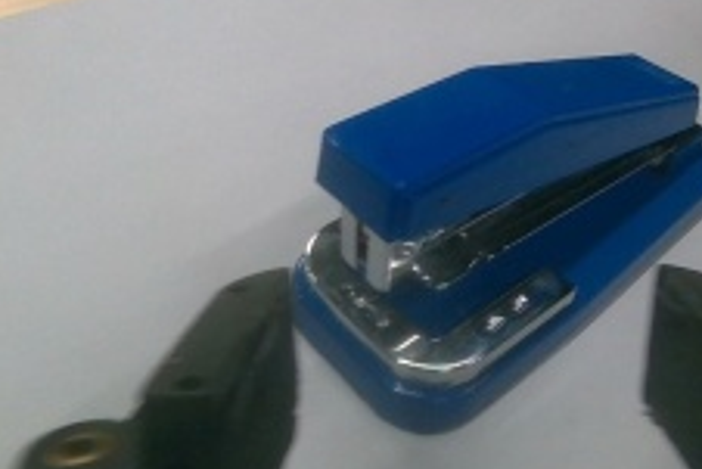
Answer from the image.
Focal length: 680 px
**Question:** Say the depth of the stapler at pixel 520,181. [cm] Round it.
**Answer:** Depth: 14 centimeters.

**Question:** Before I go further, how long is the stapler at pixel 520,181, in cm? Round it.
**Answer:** Approximately 11 centimeters.

